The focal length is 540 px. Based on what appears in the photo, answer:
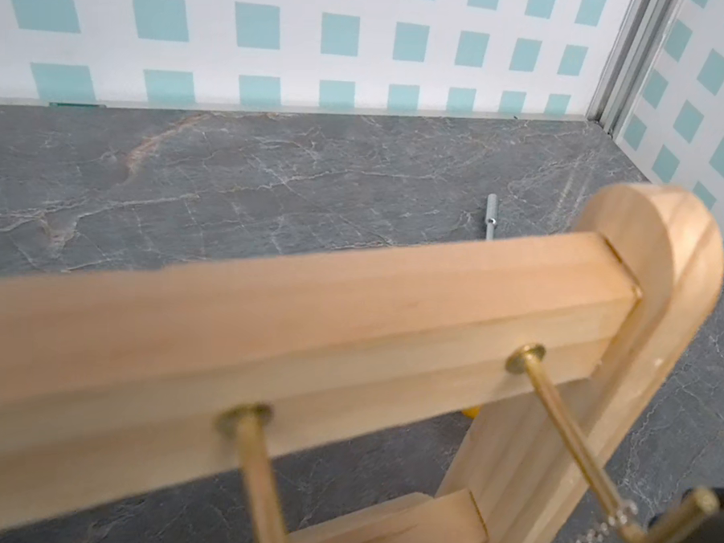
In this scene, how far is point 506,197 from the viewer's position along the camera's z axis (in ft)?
1.411

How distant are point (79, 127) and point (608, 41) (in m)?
0.473

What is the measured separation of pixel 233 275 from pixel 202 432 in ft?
0.057

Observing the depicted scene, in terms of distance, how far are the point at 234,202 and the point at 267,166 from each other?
43mm

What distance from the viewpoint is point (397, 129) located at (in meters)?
0.467

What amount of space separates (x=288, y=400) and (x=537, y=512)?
0.251 ft

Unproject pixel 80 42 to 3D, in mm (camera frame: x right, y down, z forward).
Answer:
(-172, -137, 436)

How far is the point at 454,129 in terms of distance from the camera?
1.595 ft

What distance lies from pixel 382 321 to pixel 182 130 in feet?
1.230

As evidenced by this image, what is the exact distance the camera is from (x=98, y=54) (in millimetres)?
442

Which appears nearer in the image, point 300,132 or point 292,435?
point 292,435

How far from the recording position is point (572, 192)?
45.1 cm

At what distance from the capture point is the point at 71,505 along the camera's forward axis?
0.071 metres

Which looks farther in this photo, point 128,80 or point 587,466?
point 128,80

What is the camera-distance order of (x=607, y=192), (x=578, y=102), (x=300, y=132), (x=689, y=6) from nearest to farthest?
(x=607, y=192), (x=300, y=132), (x=689, y=6), (x=578, y=102)

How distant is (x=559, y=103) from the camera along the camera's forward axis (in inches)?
22.94

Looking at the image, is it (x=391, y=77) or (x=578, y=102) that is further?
(x=578, y=102)

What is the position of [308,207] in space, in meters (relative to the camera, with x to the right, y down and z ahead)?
(-0.029, -0.038, 0.381)

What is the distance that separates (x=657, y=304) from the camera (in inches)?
2.99

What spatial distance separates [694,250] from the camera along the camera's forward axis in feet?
0.240

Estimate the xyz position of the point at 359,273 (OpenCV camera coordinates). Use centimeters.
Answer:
(0.0, 0.0, 7.4)

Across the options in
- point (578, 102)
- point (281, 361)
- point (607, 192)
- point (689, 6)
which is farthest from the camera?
point (578, 102)

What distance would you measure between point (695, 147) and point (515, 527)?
509 mm
